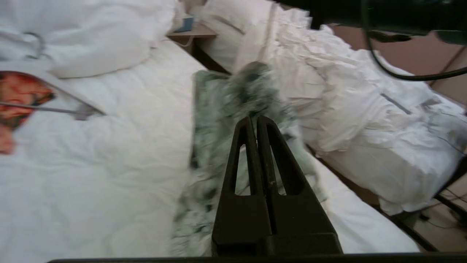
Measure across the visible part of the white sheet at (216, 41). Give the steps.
True size ≈ 26.0 cm
Endpoints: (209, 55), (227, 24)
Size in the image = √((227 - 209)² + (55 - 24)²) = 36 px
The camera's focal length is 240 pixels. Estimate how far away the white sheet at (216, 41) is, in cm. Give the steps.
Depth = focal length × true size / size in the image = 240 × 26.0 / 36 = 173.3 cm
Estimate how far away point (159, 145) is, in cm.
65.3
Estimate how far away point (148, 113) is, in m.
0.74
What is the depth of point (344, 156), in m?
1.16
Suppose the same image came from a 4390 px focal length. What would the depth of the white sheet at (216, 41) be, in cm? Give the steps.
Depth = focal length × true size / size in the image = 4390 × 26.0 / 36 = 3170.6 cm
